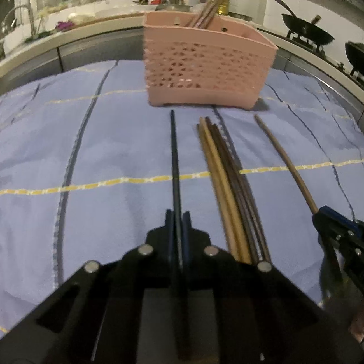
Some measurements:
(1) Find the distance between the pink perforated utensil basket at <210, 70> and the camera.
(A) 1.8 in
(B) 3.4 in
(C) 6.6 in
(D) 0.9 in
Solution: (C) 6.6 in
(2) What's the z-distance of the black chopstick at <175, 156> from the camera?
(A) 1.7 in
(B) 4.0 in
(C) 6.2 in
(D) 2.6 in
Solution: (C) 6.2 in
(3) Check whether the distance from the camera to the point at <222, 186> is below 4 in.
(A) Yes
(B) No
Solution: (B) No
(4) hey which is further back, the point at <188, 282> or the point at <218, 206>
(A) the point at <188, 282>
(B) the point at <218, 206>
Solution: (B) the point at <218, 206>
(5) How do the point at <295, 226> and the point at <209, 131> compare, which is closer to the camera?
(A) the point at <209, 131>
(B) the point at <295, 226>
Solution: (B) the point at <295, 226>
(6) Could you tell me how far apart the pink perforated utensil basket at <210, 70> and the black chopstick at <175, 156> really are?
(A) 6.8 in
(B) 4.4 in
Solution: (B) 4.4 in
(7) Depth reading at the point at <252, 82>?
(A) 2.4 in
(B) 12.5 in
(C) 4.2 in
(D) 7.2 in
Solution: (D) 7.2 in
